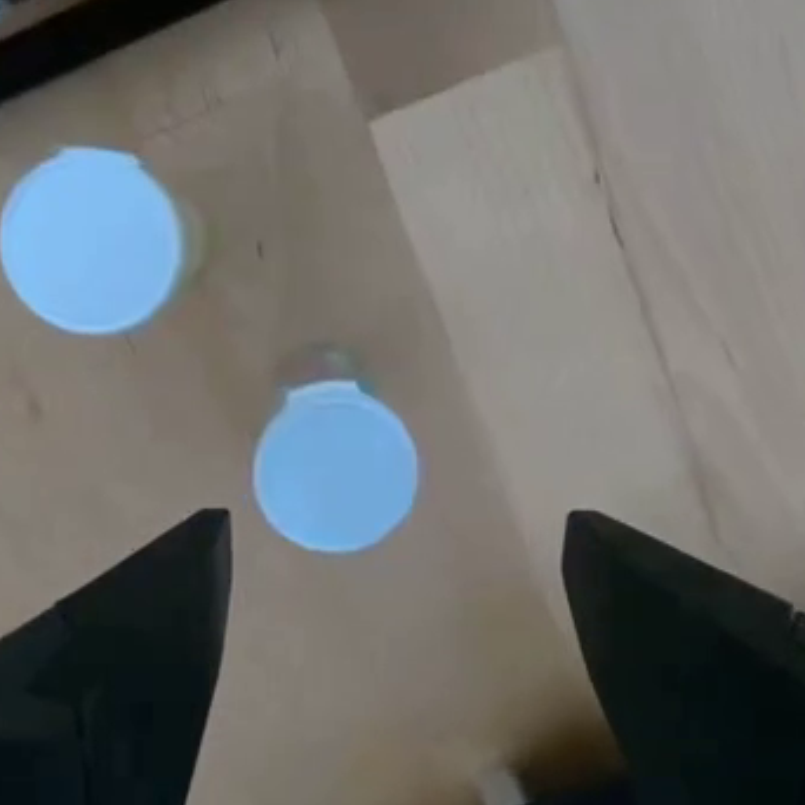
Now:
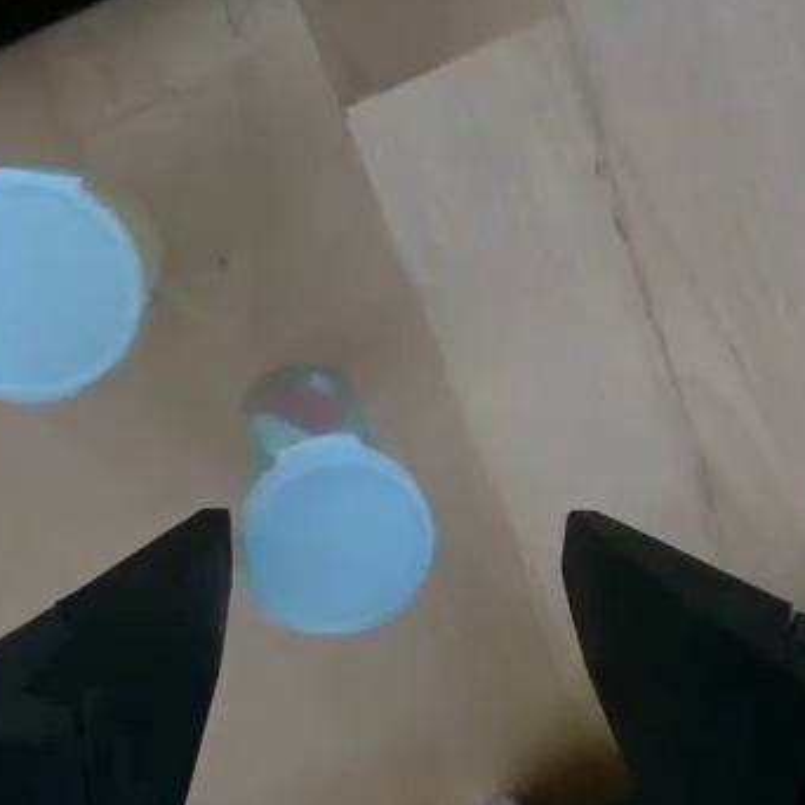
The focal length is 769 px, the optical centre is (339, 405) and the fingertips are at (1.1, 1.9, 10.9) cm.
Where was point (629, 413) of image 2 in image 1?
[625, 407]
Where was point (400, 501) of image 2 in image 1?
[393, 441]
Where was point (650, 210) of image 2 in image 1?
[644, 217]
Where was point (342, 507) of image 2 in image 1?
[341, 443]
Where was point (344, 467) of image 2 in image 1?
[344, 407]
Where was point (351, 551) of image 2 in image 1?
[348, 481]
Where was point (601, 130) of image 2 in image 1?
[597, 143]
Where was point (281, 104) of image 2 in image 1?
[313, 117]
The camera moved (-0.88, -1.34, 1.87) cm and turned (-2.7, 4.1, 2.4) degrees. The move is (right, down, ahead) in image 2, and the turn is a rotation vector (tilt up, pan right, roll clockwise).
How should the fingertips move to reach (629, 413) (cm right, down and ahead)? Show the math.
Match in image 1: (625, 407)
Lens distortion: small
Without the rotation = (625, 407) rotated by (2.7, -4.1, -2.4) degrees = (563, 361)
Disparity in x = 563 - 629 = -66 px
Pixels from centre = 563 - 339 = 224 px
Depth = (focal length * move right - pixels from centre * move ahead) / disparity = (769 * (-0.88) - 224 * 1.87) / (-66) = (-676.72 - 418.88) / (-66) = -1095.6 / (-66) = 16.6 cm
Right of the camera = (x - centre x) * depth / focal length = (629 - 339) * 16.6 / 769 = 6.3 cm
Down from the camera = (y - centre y) * depth / focal length = (413 - 405) * 16.6 / 769 = 0.2 cm
From the fingertips = (right, down, depth) - fingertips = (6.3, 0.2, 16.6) - (1.1, 1.9, 10.9) = (5.2, -1.7, 5.7) cm
If I closed now, would that point be between the fingertips? no
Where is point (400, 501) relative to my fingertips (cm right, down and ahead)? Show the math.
Match in image 1: (393, 441)
Lens distortion: small
Without the rotation = (393, 441) rotated by (2.7, -4.1, -2.4) degrees = (339, 404)
Disparity in y = 404 - 501 = -97 px
Pixels from centre = 404 - 405 = -1 px
Depth = (focal length * move down - pixels from centre * move ahead) / disparity = (769 * (-1.34) - (-1) * 1.87) / (-97) = (-1030.46 - (-1.87)) / (-97) = -1028.59 / (-97) = 10.6 cm
Right of the camera = (x - centre x) * depth / focal length = (400 - 339) * 10.6 / 769 = 0.8 cm
Down from the camera = (y - centre y) * depth / focal length = (501 - 405) * 10.6 / 769 = 1.3 cm
From the fingertips = (right, down, depth) - fingertips = (0.8, 1.3, 10.6) - (1.1, 1.9, 10.9) = (-0.3, -0.6, -0.3) cm
If I closed now, would that point be between the fingertips? yes
